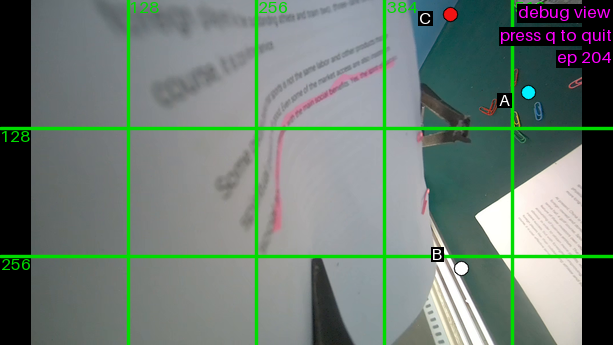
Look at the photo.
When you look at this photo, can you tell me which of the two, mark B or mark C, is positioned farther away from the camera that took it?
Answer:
mark C
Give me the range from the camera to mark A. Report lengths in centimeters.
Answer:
30.9
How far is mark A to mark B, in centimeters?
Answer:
30.7
